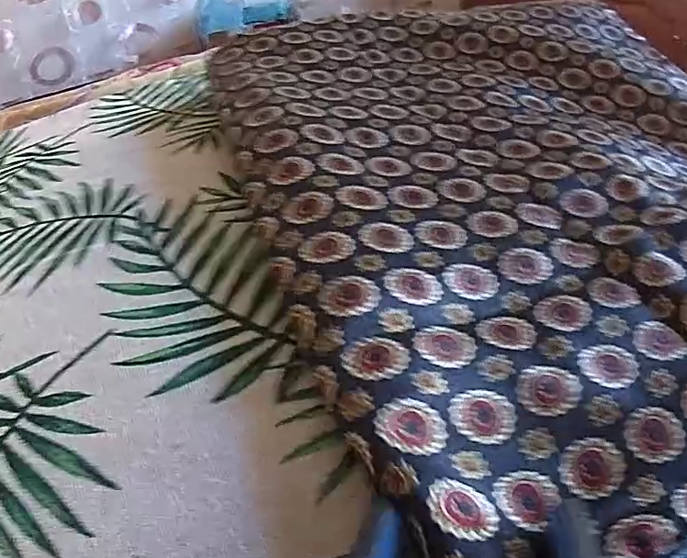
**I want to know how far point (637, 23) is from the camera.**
It's 1316 mm away.

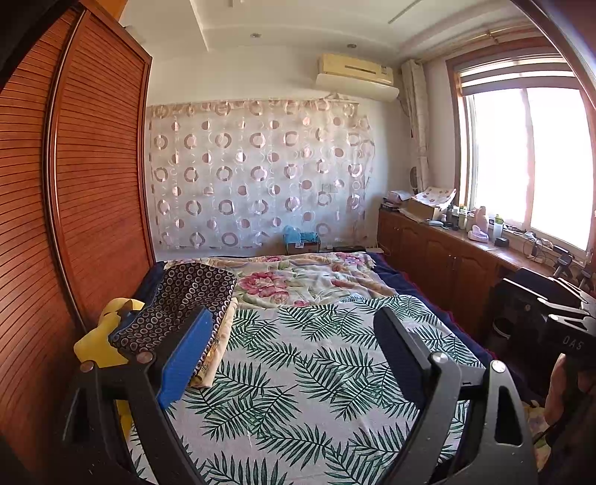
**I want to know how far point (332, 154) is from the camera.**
It's 2019 mm away.

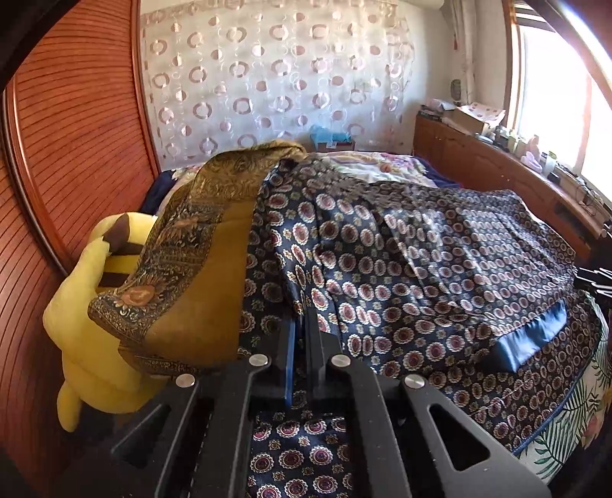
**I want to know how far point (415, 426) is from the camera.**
It's 48 mm away.

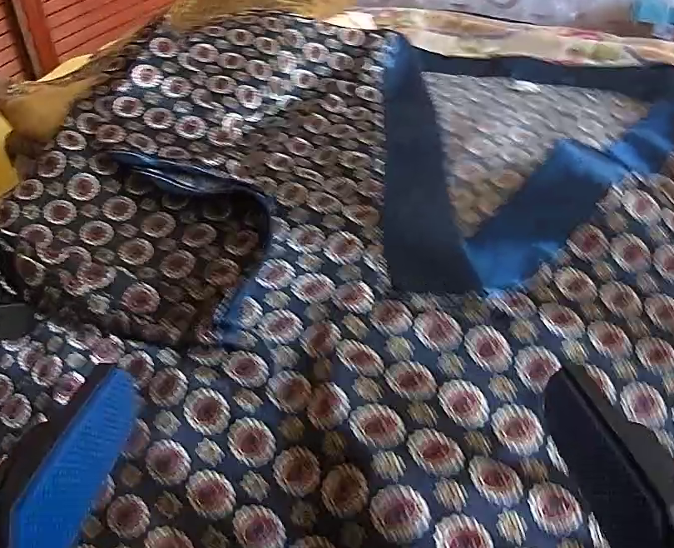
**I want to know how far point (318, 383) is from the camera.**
It's 215 mm away.

